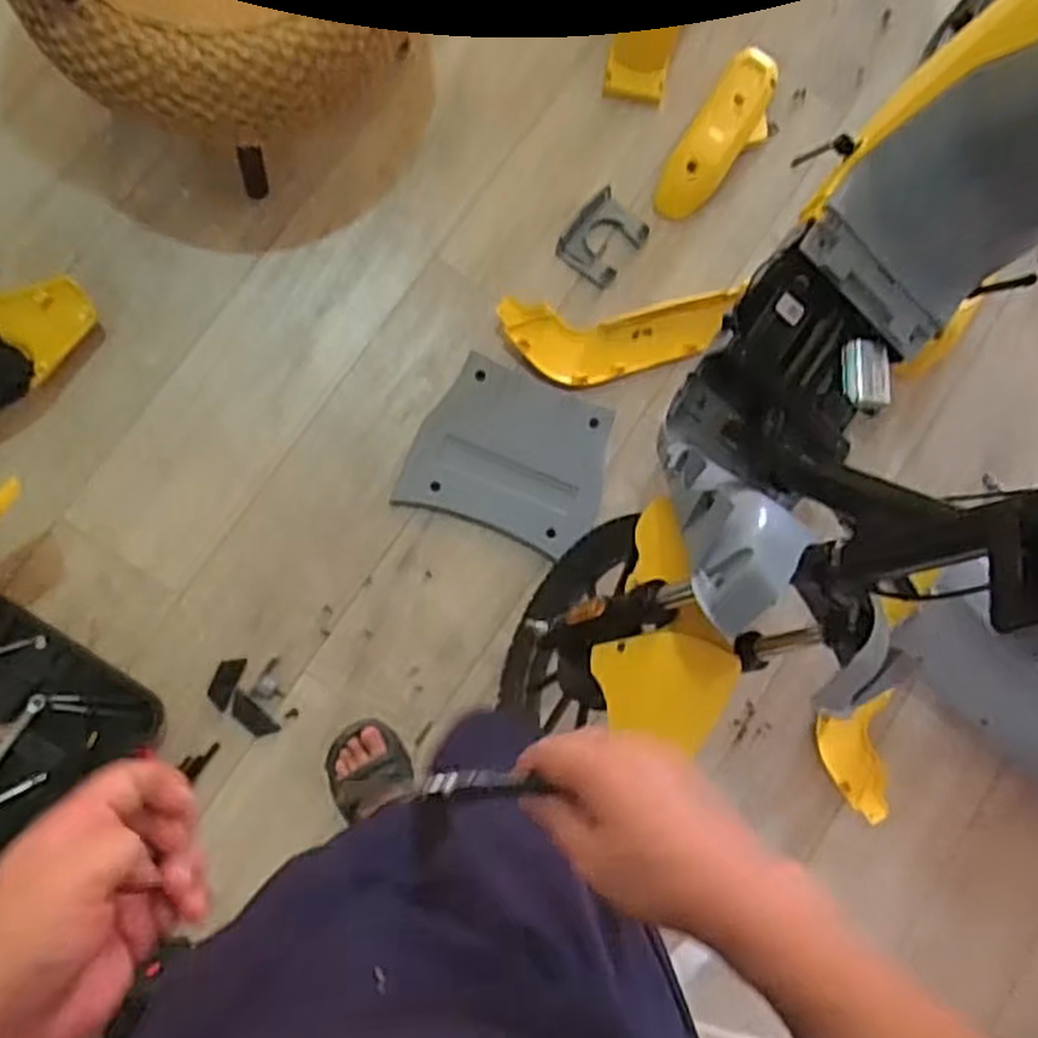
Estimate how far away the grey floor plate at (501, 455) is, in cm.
132.5
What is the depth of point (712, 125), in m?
1.35
